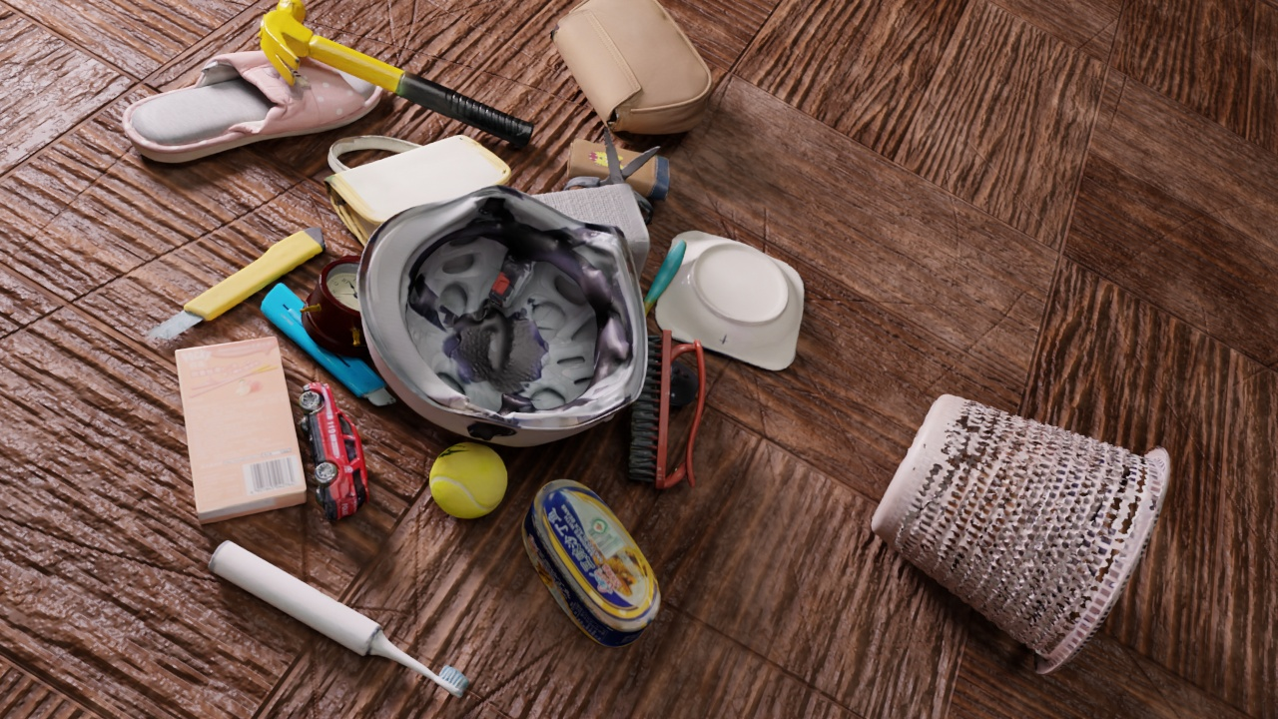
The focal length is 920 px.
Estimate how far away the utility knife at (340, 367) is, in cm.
84.4
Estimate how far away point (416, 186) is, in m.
0.93
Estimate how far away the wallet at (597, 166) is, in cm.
104.2
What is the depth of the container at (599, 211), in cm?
94.6
